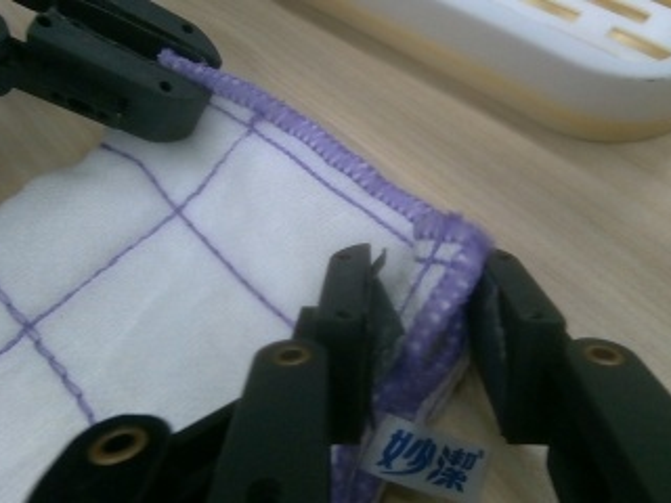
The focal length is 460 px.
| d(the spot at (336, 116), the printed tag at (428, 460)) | 9.9 cm |
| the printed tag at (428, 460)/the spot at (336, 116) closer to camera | the printed tag at (428, 460) |
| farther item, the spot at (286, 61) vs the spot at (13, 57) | the spot at (286, 61) |
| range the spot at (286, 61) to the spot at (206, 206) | 5.5 cm |
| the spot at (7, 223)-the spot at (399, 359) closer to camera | the spot at (399, 359) |
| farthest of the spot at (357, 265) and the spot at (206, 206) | the spot at (206, 206) |
